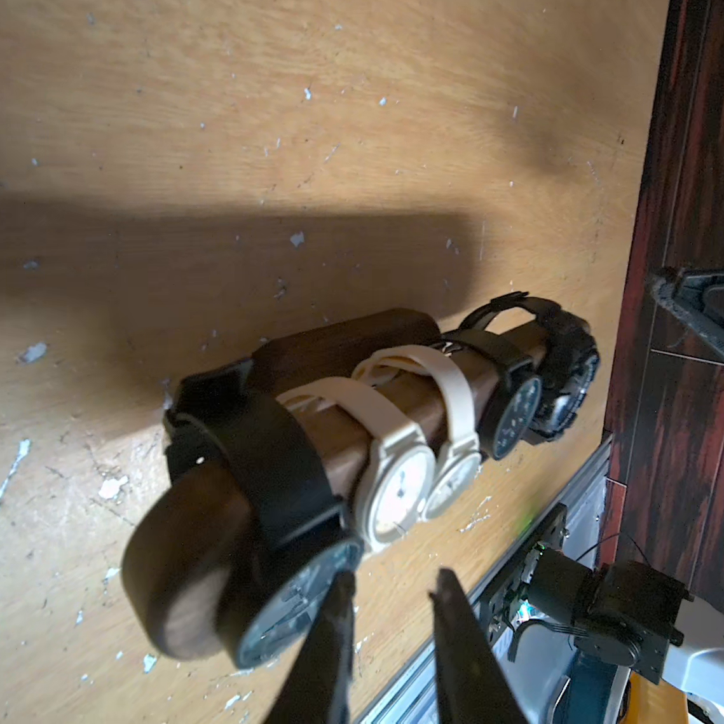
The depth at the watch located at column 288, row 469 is 10.6 centimetres.
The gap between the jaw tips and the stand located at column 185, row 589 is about 4.3 centimetres.
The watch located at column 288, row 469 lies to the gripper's left.
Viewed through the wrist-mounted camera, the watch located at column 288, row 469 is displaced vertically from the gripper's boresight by 1.5 centimetres up.
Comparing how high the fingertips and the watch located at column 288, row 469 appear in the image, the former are lower.
